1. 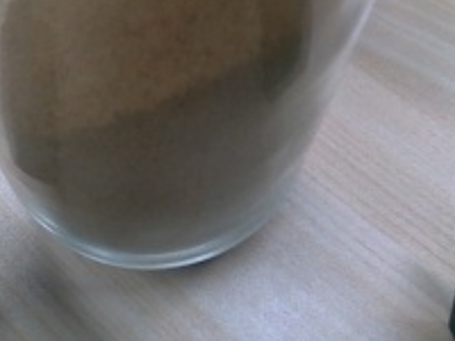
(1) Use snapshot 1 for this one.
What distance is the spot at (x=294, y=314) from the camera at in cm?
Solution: Roughly 13.7 centimeters
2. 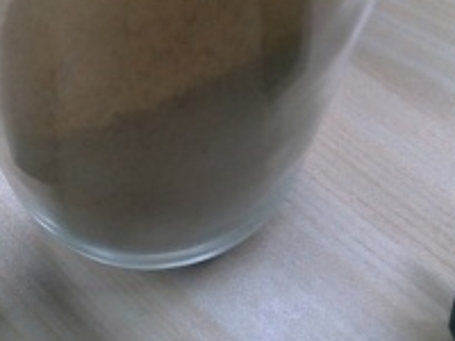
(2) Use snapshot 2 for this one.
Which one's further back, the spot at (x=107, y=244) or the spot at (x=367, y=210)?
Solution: The spot at (x=367, y=210)
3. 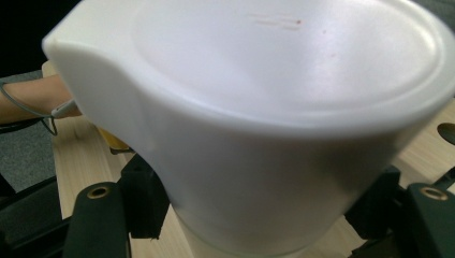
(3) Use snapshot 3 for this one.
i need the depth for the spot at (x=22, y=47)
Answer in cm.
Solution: Roughly 113.9 centimeters
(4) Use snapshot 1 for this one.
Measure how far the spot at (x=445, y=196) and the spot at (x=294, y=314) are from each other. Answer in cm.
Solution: Roughly 6.4 centimeters
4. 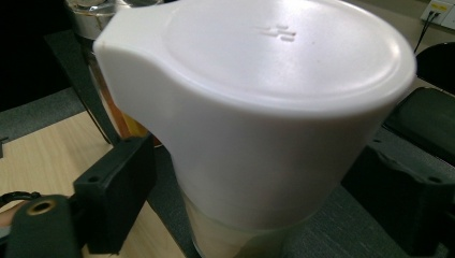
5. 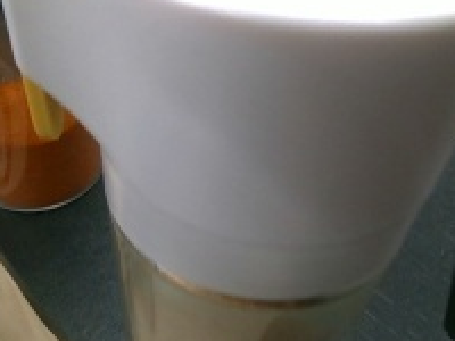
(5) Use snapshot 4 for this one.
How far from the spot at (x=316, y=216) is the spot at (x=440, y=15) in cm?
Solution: Roughly 213.1 centimeters
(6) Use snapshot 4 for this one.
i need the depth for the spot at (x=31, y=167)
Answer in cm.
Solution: Roughly 38.2 centimeters
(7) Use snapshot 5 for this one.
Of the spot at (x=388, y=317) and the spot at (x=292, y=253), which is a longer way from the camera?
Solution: The spot at (x=388, y=317)
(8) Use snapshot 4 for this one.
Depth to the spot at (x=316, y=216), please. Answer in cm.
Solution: Roughly 17.0 centimeters
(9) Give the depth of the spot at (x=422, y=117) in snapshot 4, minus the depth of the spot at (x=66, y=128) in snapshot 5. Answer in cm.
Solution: 106.8 centimeters
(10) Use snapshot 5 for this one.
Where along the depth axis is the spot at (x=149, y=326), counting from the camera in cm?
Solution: Roughly 11.5 centimeters
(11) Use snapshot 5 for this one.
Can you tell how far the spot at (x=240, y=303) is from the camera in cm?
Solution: Roughly 9.7 centimeters
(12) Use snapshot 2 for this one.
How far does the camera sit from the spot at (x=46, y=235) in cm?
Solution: Roughly 14.1 centimeters
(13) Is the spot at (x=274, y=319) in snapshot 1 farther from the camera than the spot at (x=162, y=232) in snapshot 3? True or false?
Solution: False
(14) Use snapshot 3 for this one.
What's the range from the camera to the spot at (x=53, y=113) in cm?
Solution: Roughly 30.7 centimeters
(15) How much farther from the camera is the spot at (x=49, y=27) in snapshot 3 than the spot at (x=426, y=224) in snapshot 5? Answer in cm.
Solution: 88.4 centimeters
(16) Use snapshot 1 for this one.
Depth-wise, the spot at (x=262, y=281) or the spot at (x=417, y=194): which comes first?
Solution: The spot at (x=262, y=281)
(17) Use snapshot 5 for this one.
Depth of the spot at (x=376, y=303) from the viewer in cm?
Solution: Roughly 19.7 centimeters
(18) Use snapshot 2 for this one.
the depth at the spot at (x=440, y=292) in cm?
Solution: Roughly 14.6 centimeters
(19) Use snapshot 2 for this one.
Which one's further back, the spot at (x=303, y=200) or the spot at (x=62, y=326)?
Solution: The spot at (x=303, y=200)
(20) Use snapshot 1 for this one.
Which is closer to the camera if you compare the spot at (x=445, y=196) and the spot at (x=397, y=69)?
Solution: The spot at (x=445, y=196)
